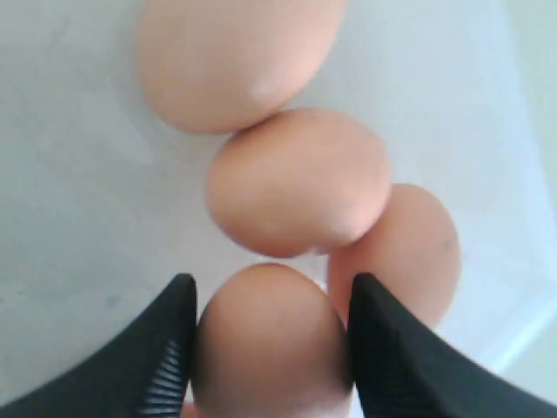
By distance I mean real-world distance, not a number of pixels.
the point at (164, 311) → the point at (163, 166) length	53 mm
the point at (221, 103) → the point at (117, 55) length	44 mm
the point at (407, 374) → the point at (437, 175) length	134 mm
